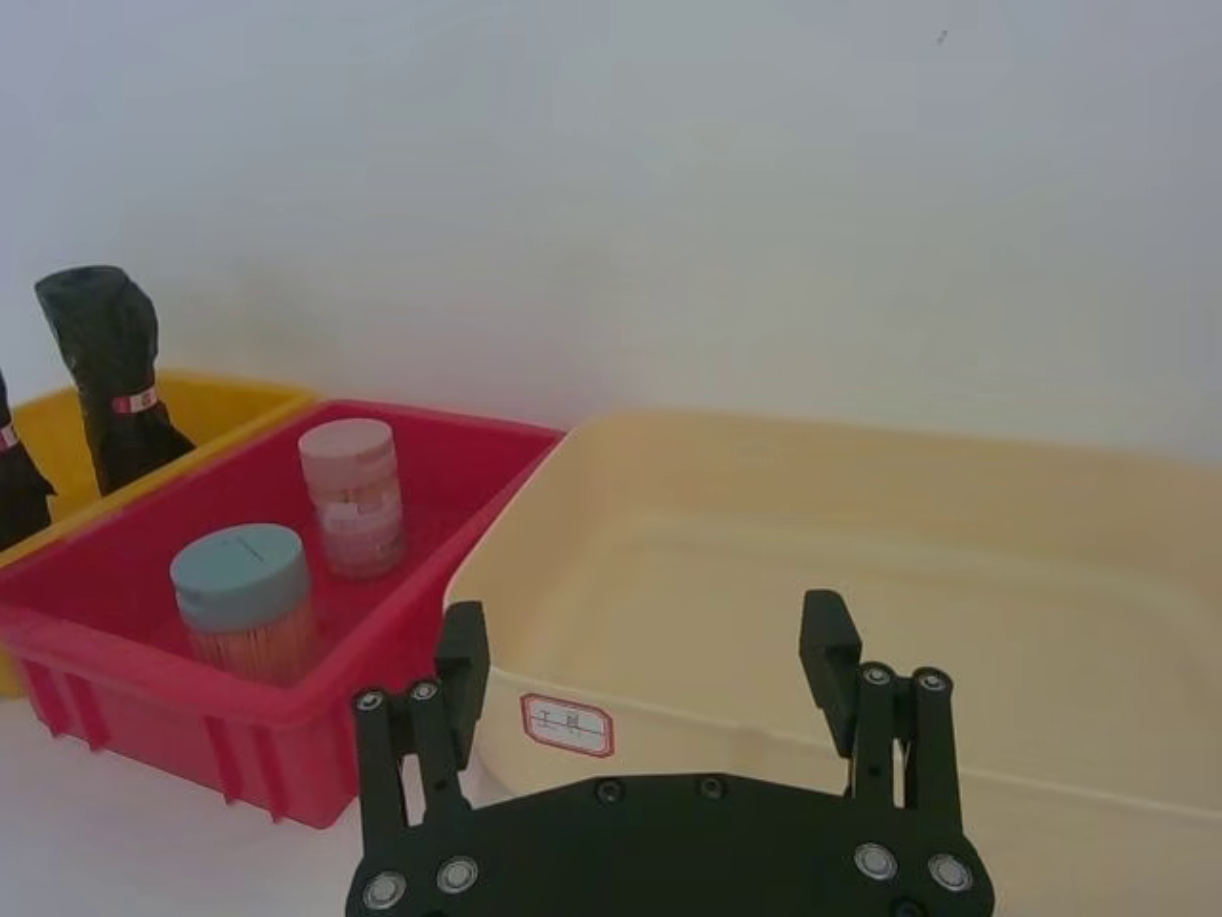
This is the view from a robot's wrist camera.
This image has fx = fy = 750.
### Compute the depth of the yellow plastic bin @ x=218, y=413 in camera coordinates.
approx. 52.2 cm

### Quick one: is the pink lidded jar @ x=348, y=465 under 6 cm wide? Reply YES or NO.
YES

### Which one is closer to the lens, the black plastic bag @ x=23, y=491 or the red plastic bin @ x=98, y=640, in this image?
the red plastic bin

